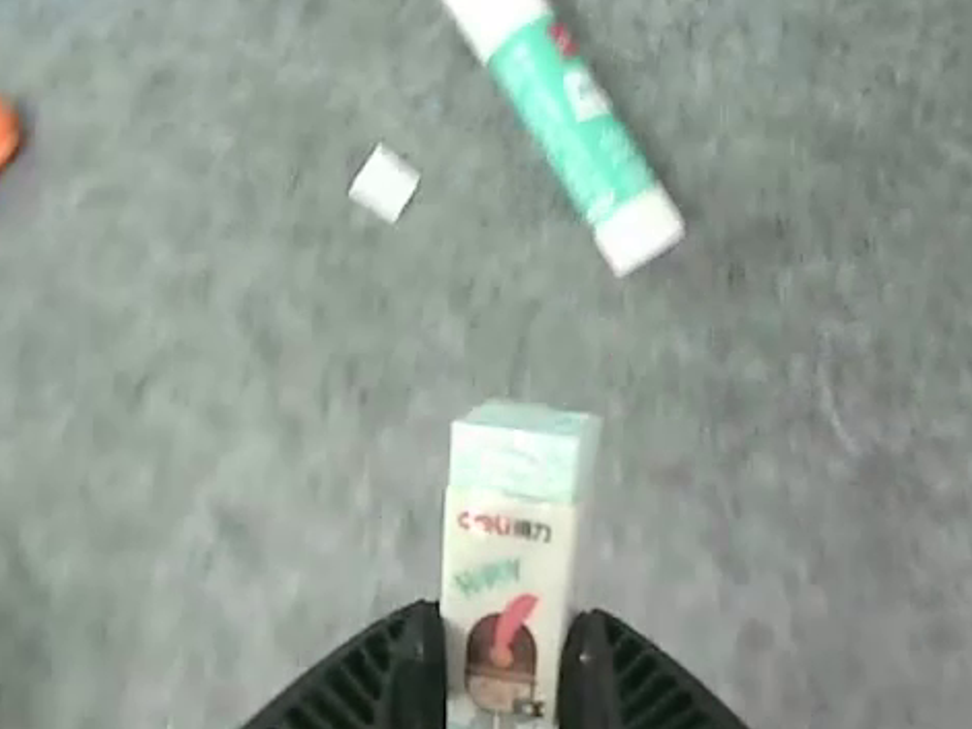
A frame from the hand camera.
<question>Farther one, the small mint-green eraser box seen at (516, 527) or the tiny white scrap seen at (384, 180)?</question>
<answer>The tiny white scrap lies farther out.</answer>
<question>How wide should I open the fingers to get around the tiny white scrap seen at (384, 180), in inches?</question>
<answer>It's about 0.6 inches across.</answer>
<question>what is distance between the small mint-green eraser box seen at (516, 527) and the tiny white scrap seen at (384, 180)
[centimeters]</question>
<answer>Just about 15.1 centimeters.</answer>
